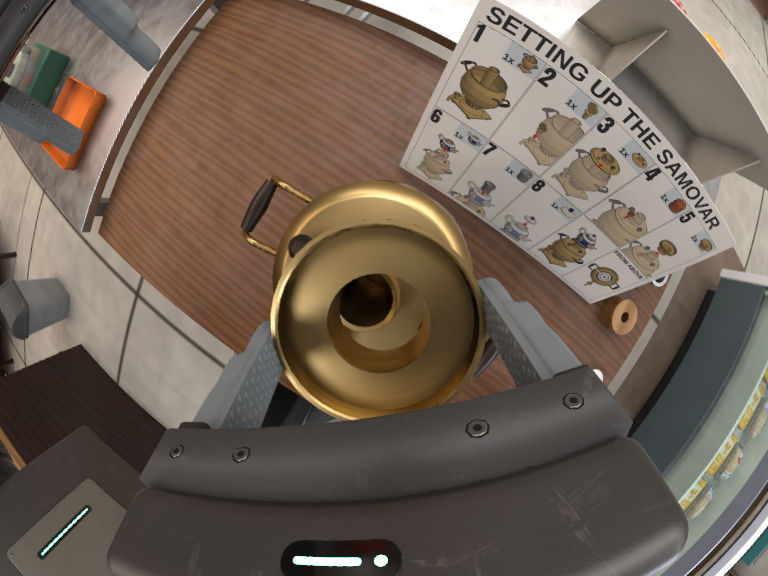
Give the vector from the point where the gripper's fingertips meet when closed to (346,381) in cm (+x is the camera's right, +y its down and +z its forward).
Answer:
(-1.6, 3.2, 0.2)

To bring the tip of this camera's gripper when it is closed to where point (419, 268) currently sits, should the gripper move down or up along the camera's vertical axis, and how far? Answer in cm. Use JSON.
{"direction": "up", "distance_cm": 2.4}

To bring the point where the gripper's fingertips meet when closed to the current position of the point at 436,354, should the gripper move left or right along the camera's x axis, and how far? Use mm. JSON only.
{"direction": "right", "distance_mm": 29}

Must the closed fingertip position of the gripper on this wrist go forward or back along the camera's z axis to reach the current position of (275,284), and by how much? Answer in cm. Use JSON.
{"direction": "forward", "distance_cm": 11.8}

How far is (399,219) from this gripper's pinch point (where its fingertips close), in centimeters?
12.2

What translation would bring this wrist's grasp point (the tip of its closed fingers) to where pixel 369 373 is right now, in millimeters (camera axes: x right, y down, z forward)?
(-4, 28, 1)

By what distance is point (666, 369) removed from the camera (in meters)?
1.23

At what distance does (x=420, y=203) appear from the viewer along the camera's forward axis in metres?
0.25

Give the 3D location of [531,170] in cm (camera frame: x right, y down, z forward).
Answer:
(18.8, -15.0, 35.3)

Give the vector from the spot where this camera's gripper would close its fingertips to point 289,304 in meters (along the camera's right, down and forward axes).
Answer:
(-0.043, -0.007, -0.003)

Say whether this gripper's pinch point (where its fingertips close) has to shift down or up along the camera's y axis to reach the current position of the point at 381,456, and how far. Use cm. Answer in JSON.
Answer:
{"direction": "down", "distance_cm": 1.7}

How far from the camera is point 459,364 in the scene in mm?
150

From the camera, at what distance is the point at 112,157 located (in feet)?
1.50

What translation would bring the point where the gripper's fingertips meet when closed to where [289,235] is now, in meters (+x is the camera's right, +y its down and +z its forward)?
(-0.078, -0.060, 0.108)

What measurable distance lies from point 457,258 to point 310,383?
9.4 centimetres

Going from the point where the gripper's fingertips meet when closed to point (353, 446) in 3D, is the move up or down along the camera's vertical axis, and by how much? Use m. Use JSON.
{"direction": "down", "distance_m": 0.017}

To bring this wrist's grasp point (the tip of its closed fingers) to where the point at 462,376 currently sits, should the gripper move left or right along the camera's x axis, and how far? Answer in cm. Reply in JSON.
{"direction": "right", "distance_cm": 4.0}

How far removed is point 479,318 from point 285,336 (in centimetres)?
9.2

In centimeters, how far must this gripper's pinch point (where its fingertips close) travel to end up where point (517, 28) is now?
30.1

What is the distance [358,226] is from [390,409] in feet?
0.30
